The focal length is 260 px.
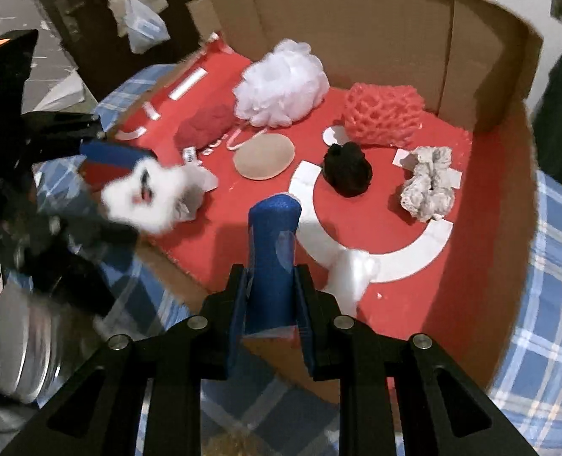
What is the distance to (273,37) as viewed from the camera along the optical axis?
0.814 feet

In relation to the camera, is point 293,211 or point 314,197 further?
point 314,197

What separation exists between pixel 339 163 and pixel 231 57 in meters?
0.239

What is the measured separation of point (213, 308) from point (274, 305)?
0.031m

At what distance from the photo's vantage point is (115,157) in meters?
0.152

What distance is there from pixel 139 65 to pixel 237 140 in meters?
1.274

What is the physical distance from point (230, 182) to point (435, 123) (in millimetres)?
213

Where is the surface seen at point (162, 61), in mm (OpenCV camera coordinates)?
(-655, -914, 1124)

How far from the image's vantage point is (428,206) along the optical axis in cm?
15.0

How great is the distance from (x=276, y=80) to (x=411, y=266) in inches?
7.32

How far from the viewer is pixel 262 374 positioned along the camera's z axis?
0.487 ft

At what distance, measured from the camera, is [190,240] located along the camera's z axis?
0.206 meters

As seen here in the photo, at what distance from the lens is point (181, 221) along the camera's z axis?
0.700ft

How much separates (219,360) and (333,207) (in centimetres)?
15.2

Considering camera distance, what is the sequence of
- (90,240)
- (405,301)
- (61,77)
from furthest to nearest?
1. (61,77)
2. (405,301)
3. (90,240)

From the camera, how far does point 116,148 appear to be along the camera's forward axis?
0.147 meters

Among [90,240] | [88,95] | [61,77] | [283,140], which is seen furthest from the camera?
[88,95]

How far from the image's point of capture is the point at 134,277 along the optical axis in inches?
7.96

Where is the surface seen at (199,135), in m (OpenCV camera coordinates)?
(-0.081, -0.092, 0.241)

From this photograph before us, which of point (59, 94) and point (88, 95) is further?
point (88, 95)

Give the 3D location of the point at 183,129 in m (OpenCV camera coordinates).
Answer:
(-0.100, -0.101, 0.243)

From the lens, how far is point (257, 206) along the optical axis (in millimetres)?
138
